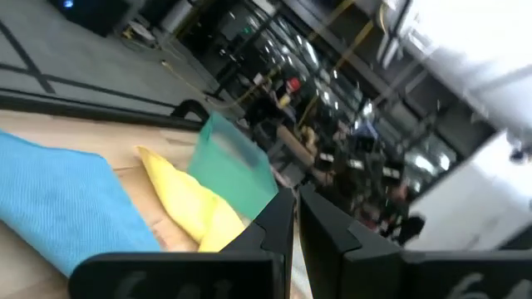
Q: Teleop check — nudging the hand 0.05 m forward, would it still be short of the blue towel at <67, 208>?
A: yes
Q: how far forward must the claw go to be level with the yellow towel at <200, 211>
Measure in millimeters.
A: 248 mm
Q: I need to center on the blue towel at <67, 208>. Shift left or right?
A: left
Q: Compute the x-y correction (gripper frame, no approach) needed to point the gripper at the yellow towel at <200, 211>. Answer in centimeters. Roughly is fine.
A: left by 11 cm, down by 16 cm
